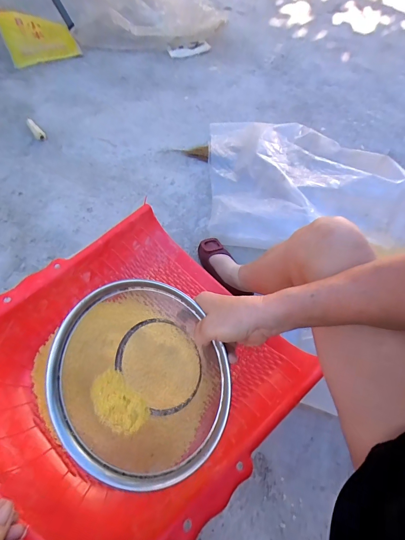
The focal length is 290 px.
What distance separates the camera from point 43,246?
2.718 ft

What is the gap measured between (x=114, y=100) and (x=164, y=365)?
3.731 ft

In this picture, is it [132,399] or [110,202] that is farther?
[110,202]

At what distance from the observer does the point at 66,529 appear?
1.137 feet

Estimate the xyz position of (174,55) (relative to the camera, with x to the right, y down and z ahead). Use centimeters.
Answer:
(-13.4, -103.7, 139.6)

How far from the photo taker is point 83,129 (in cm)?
106.0

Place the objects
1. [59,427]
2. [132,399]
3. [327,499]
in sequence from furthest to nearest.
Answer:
[327,499], [132,399], [59,427]

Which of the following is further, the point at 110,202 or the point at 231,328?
the point at 110,202

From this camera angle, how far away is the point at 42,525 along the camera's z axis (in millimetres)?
331

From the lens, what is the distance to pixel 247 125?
3.759ft

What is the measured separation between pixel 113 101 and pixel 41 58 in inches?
17.16

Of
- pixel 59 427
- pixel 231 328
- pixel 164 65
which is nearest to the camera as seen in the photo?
pixel 231 328

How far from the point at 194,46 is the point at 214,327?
1593mm

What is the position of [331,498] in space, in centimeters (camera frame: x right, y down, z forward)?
(27.3, 48.4, 61.2)

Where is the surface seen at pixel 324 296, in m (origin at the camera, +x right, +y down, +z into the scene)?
(0.128, 0.028, 0.303)

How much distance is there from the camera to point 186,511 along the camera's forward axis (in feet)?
1.160

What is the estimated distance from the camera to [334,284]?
0.309m

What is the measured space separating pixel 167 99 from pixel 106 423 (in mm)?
1244

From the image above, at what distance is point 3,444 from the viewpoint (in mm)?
400

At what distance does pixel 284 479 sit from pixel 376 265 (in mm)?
552

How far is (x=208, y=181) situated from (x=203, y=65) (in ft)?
2.566

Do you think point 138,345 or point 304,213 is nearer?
point 138,345

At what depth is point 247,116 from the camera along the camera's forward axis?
121.6cm
